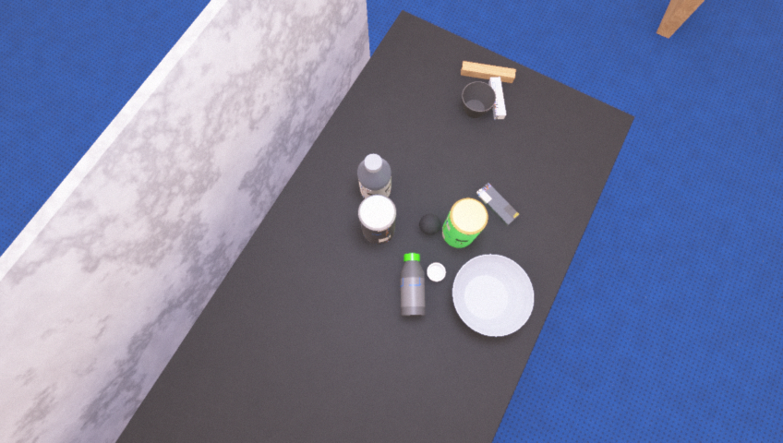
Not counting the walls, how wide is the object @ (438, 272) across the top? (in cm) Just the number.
3

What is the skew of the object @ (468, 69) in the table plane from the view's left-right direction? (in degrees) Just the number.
10

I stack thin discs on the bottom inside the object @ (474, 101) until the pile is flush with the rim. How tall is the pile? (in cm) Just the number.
5

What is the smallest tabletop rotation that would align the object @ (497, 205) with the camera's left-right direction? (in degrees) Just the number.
49

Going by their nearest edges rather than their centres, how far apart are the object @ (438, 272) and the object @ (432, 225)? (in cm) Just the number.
6

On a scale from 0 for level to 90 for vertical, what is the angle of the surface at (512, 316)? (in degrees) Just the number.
59

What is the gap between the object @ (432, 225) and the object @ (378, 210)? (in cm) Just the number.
5

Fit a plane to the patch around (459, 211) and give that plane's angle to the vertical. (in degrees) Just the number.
89

